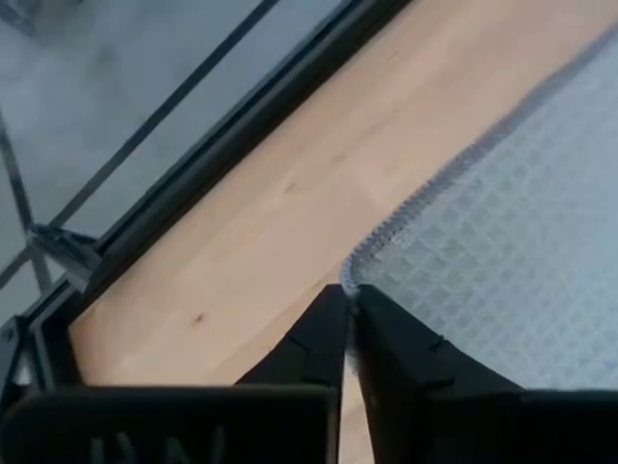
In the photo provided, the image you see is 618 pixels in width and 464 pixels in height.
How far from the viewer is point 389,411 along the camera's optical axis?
0.072m

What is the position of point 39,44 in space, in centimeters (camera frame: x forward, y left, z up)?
(232.8, 150.4, 104.5)

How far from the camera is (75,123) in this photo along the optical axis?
1.948 metres

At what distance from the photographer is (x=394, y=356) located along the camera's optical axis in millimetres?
68

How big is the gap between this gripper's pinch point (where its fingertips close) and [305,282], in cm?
11.4

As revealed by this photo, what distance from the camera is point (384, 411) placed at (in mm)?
75

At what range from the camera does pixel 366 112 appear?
0.238 meters

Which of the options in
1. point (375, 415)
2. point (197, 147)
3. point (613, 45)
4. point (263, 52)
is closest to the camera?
point (375, 415)

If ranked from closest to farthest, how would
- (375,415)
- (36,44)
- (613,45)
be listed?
(375,415), (613,45), (36,44)

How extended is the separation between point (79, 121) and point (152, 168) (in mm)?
616

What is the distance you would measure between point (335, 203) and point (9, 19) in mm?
3117

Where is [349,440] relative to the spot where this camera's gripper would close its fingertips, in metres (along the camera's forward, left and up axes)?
(0.079, -0.007, -0.075)

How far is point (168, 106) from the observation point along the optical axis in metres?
1.690

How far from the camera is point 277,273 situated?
0.758ft

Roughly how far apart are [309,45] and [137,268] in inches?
7.17

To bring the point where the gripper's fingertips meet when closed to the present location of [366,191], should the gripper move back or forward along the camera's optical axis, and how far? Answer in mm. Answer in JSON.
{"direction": "forward", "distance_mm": 114}

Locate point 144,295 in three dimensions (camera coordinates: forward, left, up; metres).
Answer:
(0.268, 0.106, -0.041)

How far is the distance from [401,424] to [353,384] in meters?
0.135

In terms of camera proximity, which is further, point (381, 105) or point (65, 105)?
point (65, 105)

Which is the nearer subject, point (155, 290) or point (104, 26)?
point (155, 290)

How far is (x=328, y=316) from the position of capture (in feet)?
0.276

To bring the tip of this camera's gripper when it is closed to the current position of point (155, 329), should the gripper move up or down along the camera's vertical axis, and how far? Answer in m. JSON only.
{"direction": "down", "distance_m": 0.040}

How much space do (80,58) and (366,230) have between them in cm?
238.3

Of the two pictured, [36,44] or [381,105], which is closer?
[381,105]

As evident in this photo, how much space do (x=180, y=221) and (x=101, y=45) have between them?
2.205 meters

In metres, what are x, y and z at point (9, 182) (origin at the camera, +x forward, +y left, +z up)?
(2.036, 1.462, 0.242)

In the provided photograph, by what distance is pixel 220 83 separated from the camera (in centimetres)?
159.7
